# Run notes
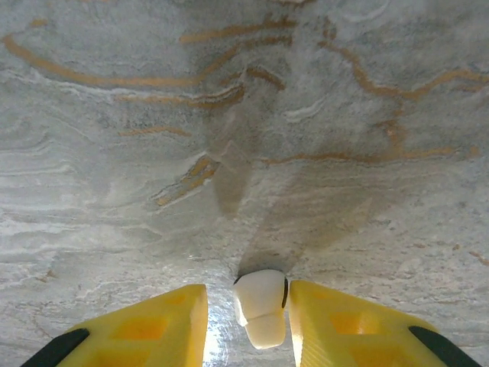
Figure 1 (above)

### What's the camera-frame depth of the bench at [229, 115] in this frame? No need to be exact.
approx. 0.07 meters

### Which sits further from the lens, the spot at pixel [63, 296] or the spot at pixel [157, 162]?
the spot at pixel [63, 296]

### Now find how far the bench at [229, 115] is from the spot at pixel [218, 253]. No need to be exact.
approx. 0.05 meters

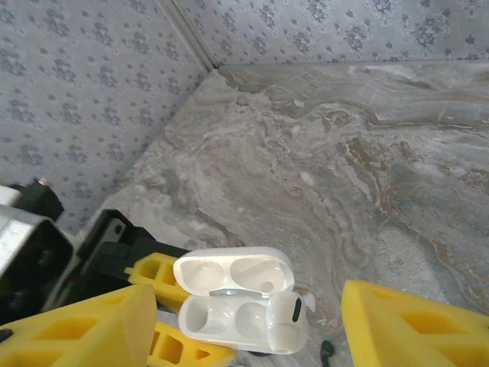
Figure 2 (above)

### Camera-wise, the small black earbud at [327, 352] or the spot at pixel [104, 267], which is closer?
the spot at pixel [104, 267]

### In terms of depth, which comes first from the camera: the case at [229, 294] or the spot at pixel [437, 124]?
the case at [229, 294]

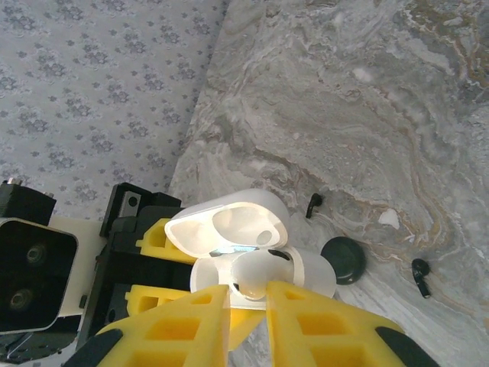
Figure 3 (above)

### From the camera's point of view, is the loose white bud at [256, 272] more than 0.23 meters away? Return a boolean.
false

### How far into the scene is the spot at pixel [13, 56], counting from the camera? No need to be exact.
approx. 0.54 meters

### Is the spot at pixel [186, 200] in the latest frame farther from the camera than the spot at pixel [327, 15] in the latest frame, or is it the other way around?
the spot at pixel [186, 200] in the latest frame

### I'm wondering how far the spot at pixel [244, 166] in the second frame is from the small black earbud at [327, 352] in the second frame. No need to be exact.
approx. 0.32 meters

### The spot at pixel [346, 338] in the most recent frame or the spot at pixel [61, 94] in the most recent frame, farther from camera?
the spot at pixel [61, 94] in the most recent frame

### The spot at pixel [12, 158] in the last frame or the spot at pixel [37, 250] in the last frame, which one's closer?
the spot at pixel [37, 250] in the last frame

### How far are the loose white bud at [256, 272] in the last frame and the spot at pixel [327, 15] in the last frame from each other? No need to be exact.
approx. 0.45 meters

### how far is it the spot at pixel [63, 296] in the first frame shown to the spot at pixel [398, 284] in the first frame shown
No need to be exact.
approx. 0.13 meters

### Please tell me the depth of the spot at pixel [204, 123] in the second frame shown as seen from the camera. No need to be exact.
approx. 0.67 meters

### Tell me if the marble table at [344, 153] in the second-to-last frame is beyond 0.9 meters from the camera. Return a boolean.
false

